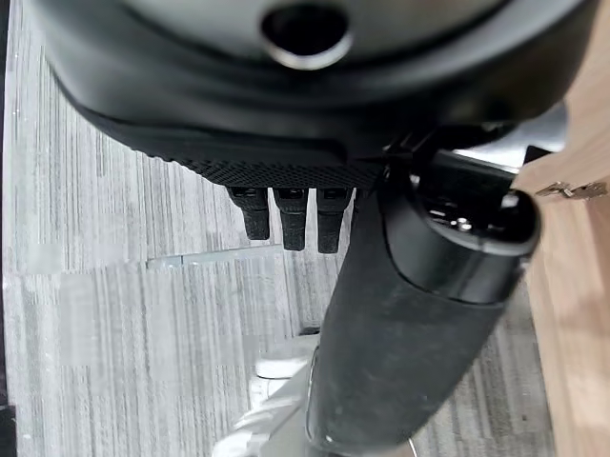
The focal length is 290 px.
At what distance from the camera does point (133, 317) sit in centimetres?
64.8

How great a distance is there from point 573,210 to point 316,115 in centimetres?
74.3

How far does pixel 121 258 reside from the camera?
665mm

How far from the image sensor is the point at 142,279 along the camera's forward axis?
0.659 metres

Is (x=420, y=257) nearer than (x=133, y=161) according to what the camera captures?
Yes

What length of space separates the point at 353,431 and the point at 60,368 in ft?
2.670

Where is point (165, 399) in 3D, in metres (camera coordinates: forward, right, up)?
(0.627, -0.328, -0.340)

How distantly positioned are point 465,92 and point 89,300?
821mm

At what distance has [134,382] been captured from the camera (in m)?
0.631

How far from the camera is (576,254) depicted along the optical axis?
58.3 cm

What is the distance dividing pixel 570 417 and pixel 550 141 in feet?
2.499

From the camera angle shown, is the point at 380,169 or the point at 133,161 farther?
the point at 133,161

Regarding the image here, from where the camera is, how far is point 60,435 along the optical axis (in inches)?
24.26

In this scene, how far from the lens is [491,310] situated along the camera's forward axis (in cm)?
6.3

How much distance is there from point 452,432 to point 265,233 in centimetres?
67.7

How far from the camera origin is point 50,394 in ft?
2.055

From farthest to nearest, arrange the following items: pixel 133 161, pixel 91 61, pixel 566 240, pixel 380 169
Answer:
pixel 133 161, pixel 566 240, pixel 380 169, pixel 91 61

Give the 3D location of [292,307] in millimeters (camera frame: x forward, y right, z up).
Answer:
(653, -60, -152)

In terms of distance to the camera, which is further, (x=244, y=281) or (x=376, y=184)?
(x=244, y=281)

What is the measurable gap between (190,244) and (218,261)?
7.8 cm

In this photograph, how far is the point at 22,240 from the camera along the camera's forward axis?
669 millimetres

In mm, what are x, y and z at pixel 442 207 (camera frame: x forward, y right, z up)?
(64, 27, 7)

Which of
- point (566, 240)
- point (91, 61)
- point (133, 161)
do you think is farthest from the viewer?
point (133, 161)
